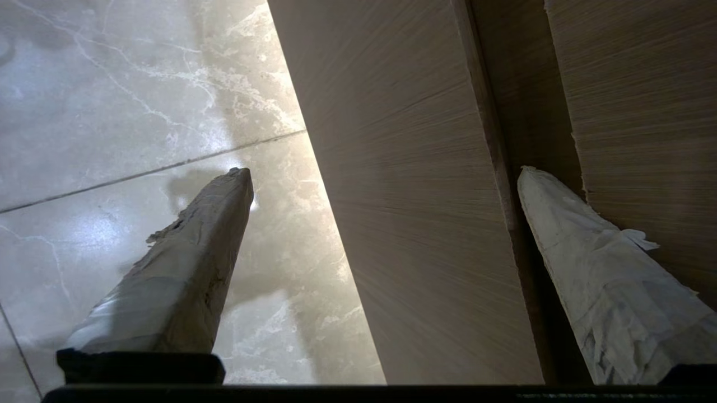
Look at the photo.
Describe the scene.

Two gripper fingers in worn, pale wrapping reach into view from the bottom. A glossy, pale tiled surface with marble-like veins is on the left, and brown wood-grain panels fill the middle and right.

What distance separates the floor at (112,85) from the camera (inches)? Return JSON.

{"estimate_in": 18.0}

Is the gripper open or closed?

Open

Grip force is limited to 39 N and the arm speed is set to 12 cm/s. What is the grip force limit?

39 N

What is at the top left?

It is a shiny tiled floor with pale veins.

